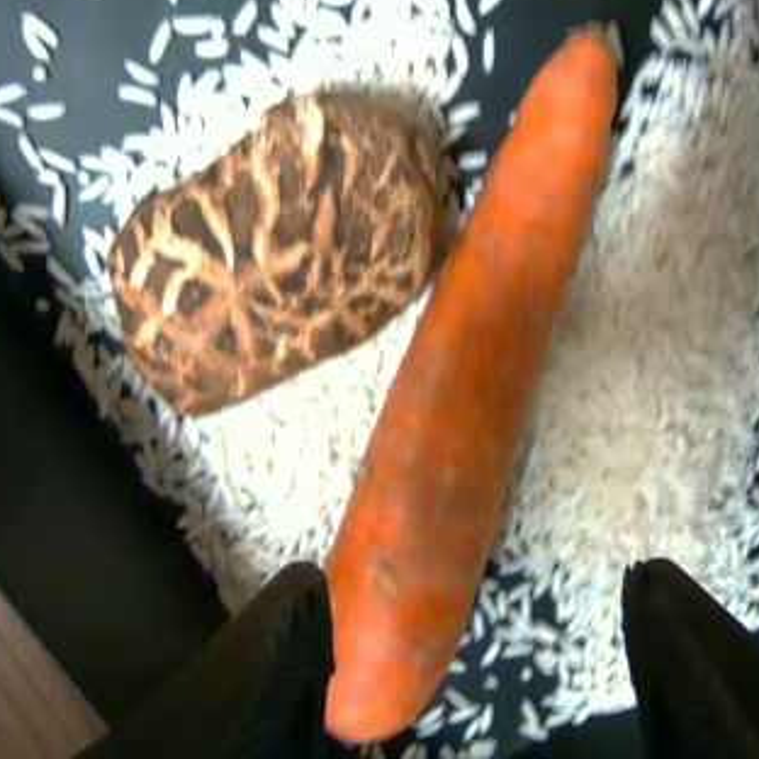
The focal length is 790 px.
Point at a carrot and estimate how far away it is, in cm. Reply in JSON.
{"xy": [429, 499], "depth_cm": 13.6}
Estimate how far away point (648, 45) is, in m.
0.15
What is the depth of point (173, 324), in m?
0.13
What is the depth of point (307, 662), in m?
0.08
